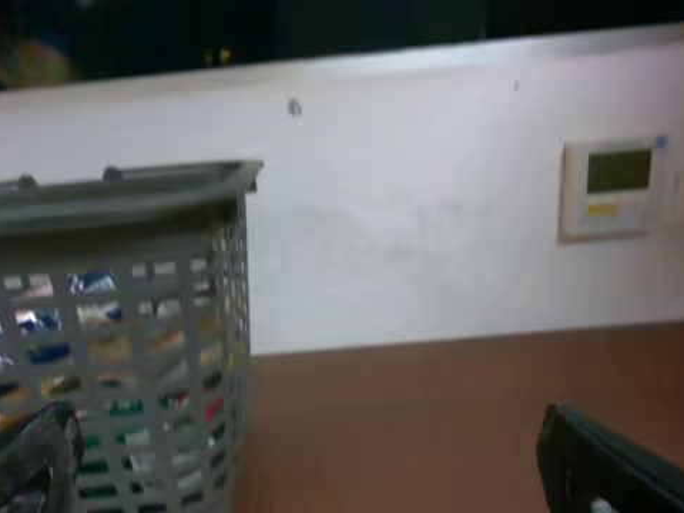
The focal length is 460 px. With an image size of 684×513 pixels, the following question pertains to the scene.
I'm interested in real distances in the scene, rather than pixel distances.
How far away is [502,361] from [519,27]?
0.42 meters

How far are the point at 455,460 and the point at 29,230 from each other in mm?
391

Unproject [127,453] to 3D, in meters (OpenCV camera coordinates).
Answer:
(-0.147, 0.135, 0.306)

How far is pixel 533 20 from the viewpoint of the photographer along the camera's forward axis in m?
0.60

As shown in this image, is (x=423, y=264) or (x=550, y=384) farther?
(x=423, y=264)

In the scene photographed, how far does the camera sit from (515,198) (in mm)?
619

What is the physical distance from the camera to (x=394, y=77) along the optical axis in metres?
0.57

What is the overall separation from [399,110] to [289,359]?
0.36 m

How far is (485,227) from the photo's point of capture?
2.060ft

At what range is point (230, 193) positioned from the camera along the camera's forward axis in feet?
0.87

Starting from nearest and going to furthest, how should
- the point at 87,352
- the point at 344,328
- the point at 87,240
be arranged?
1. the point at 87,240
2. the point at 87,352
3. the point at 344,328

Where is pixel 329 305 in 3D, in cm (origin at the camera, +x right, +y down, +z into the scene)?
(-1.8, 6.8, 64.6)

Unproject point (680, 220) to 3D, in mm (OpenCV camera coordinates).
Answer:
(449, -48, 642)

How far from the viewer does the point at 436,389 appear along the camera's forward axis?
0.55 m

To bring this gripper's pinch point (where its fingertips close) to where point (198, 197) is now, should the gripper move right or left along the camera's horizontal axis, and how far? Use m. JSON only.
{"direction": "left", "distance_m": 0.071}

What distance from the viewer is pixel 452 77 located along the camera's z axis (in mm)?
570

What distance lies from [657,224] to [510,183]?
211mm

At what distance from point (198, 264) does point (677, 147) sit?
24.75 inches

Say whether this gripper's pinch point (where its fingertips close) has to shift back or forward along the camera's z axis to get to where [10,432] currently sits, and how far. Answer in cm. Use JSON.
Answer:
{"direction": "back", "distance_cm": 2.1}

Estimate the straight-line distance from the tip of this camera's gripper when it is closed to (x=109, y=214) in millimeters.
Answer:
187

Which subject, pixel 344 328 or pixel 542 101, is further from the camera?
pixel 344 328

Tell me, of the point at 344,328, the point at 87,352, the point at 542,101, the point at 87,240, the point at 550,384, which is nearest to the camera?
the point at 87,240

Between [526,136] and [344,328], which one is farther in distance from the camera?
[344,328]

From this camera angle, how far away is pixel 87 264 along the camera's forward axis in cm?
24.9

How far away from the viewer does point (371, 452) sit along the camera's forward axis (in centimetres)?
45.0

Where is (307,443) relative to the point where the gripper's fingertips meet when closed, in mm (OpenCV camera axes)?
(-29, 155, 371)

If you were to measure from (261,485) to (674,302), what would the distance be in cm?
62.0
